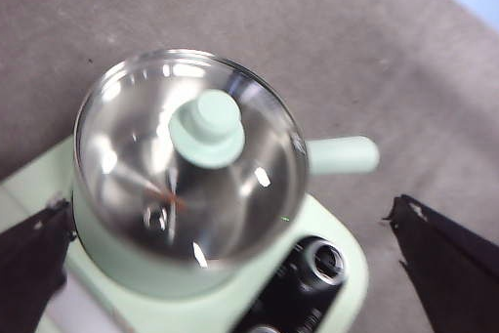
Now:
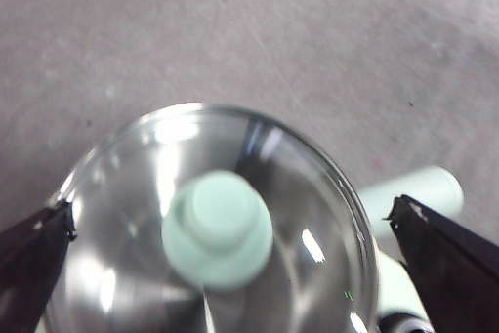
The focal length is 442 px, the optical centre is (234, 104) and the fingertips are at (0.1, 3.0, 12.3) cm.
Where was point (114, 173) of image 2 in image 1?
[130, 87]
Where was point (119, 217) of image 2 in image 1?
[126, 122]
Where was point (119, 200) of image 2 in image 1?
[129, 110]
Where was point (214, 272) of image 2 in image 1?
[201, 154]
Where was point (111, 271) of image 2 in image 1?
[115, 154]
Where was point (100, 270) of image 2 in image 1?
[108, 149]
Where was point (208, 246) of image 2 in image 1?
[202, 134]
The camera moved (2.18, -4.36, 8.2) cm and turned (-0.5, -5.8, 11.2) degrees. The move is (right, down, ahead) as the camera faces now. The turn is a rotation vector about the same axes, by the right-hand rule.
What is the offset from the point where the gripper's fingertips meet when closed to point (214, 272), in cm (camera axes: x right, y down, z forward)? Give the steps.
In image 1: (201, 154)
Lens distortion: small
Corrected for the turn = (201, 154) rotated by (0.5, 5.8, -11.2) degrees = (255, 151)
Parallax in y = 151 - 272 = -121 px
Pixels from centre = 151 - 104 = 47 px
Depth = (focal length × move down - pixels from centre × move ahead) / parallax = (442 × (-4.36) - 47 × 8.2) / (-121) = (-1927.12 - 385.4) / (-121) = -2312.52 / (-121) = 19.1 cm
Right of the camera = (x - centre x) × depth / focal length = (214 - 234) × 19.1 / 442 = -0.9 cm
Down from the camera = (y - centre y) × depth / focal length = (272 - 104) × 19.1 / 442 = 7.3 cm
From the fingertips = (right, down, depth) - fingertips = (-0.9, 7.3, 19.1) - (0.1, 3.0, 12.3) = (-1.0, 4.3, 6.8) cm
Between the fingers? no
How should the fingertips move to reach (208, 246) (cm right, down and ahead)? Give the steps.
In image 1: (202, 134)
Lens distortion: small
Corrected for the turn = (202, 134) rotated by (0.5, 5.8, -11.2) degrees = (253, 131)
Parallax in y = 131 - 246 = -115 px
Pixels from centre = 131 - 104 = 27 px
Depth = (focal length × move down - pixels from centre × move ahead) / parallax = (442 × (-4.36) - 27 × 8.2) / (-115) = (-1927.12 - 221.4) / (-115) = -2148.52 / (-115) = 18.7 cm
Right of the camera = (x - centre x) × depth / focal length = (208 - 234) × 18.7 / 442 = -1.1 cm
Down from the camera = (y - centre y) × depth / focal length = (246 - 104) × 18.7 / 442 = 6.0 cm
From the fingertips = (right, down, depth) - fingertips = (-1.1, 6.0, 18.7) - (0.1, 3.0, 12.3) = (-1.2, 3.0, 6.4) cm
Between the fingers? no
